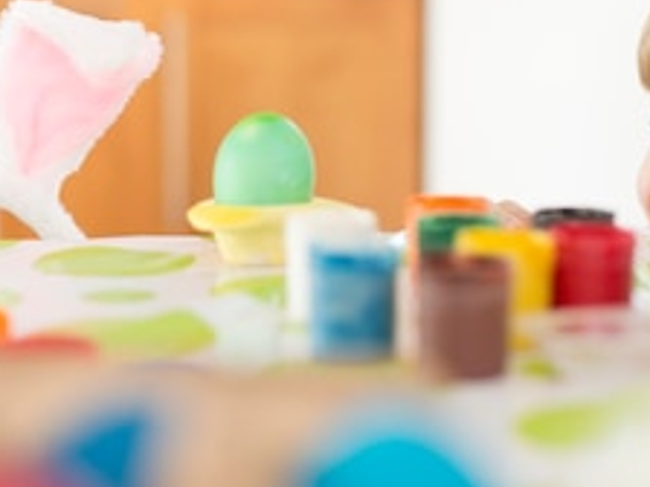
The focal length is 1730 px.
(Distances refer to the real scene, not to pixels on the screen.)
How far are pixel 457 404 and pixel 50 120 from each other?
492 mm

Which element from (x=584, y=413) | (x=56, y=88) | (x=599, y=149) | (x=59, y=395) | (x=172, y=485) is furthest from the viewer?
(x=599, y=149)

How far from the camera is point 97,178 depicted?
11.9 feet

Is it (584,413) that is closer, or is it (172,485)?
(172,485)

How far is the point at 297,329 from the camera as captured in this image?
2.36 ft

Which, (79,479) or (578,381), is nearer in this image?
(79,479)

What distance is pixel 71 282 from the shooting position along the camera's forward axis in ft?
2.72

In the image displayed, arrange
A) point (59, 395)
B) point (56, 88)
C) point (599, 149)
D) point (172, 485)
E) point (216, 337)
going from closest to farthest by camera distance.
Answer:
1. point (172, 485)
2. point (59, 395)
3. point (216, 337)
4. point (56, 88)
5. point (599, 149)

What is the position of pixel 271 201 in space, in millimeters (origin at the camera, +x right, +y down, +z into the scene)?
(-28, -22, 899)

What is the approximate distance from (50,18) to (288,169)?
179 millimetres

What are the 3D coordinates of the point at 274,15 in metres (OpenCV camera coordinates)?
(-0.11, -0.49, 3.71)

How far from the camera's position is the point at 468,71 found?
3.60 m

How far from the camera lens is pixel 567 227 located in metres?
0.78

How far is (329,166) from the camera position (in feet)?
12.5

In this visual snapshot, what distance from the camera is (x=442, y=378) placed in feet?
1.98

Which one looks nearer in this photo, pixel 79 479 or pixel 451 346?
pixel 79 479

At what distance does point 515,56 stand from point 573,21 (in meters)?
0.28

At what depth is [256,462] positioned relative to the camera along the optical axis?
1.12 feet

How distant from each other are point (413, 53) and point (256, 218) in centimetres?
297

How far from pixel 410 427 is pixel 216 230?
1.68ft

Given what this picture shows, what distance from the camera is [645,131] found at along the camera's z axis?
2.79m

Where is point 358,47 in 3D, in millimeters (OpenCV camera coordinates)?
(73, -428, 3777)

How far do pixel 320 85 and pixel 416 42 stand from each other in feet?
0.78
